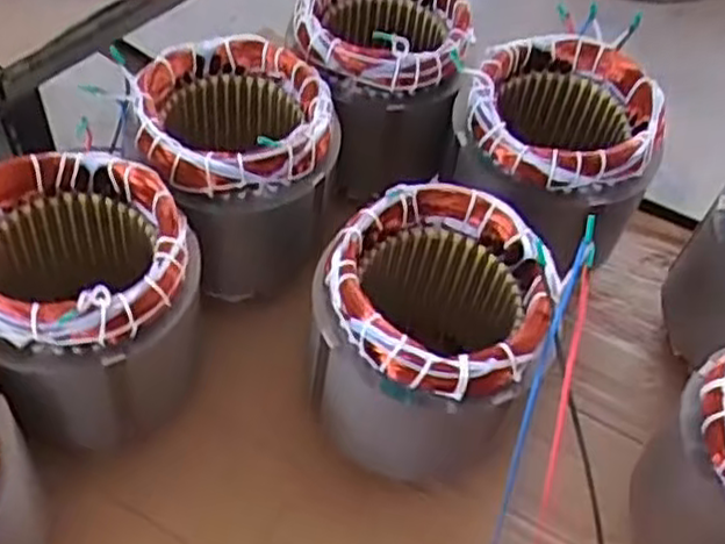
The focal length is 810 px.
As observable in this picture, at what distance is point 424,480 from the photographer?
58.0 cm

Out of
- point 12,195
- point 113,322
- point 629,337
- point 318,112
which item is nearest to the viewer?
point 113,322

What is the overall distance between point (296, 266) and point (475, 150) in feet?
0.655

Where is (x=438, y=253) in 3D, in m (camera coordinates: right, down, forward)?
(0.052, -0.012, 0.557)

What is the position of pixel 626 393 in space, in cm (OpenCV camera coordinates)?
(20.3, 9.3, 63.8)

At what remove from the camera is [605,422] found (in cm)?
62.5

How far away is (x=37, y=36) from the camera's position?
85.3 centimetres

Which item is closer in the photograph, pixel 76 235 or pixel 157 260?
pixel 157 260

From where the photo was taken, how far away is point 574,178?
1.872ft

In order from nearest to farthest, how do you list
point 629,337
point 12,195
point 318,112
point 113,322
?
1. point 113,322
2. point 12,195
3. point 318,112
4. point 629,337

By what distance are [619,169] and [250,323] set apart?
29.6 centimetres

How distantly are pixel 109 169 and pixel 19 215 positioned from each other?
2.61 inches

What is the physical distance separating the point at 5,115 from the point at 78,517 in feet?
1.371

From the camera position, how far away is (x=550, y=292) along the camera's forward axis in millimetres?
487

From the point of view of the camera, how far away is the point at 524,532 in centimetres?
55.7

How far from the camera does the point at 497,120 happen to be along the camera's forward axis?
571 mm

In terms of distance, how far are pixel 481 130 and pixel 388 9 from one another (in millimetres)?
130

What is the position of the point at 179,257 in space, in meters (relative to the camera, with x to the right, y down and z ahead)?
(-0.110, -0.009, 0.483)

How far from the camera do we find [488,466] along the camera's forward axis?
575 millimetres

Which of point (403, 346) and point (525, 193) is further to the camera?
point (525, 193)

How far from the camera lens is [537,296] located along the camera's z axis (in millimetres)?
497

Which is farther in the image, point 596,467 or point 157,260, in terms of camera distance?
point 596,467

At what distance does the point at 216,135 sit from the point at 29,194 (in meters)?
0.180
